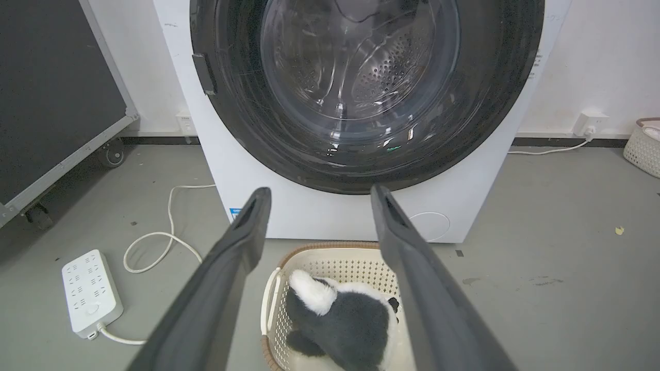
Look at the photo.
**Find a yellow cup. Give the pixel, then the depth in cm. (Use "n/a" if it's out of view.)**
n/a

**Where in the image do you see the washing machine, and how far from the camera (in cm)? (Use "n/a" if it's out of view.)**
column 330, row 217, 61.1 cm

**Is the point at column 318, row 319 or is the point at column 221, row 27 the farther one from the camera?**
point at column 318, row 319

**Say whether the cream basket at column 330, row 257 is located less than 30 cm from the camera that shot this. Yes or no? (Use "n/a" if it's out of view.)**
No.

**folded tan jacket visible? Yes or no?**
No.

